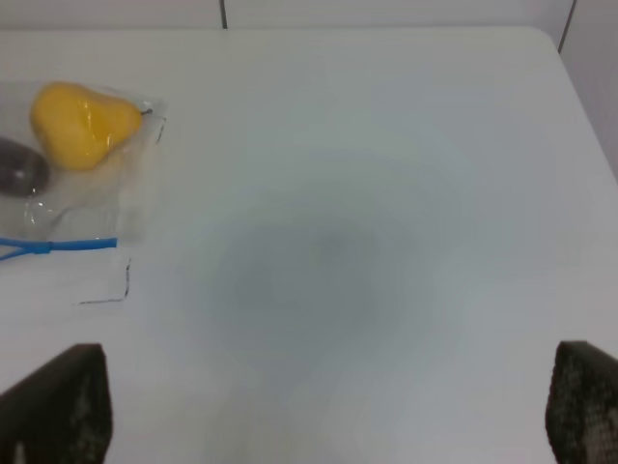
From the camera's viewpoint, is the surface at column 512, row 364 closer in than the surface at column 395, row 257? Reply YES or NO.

YES

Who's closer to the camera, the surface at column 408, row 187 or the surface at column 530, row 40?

surface at column 408, row 187

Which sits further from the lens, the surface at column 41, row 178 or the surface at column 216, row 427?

surface at column 41, row 178

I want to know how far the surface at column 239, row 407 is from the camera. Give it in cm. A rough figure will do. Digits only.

38

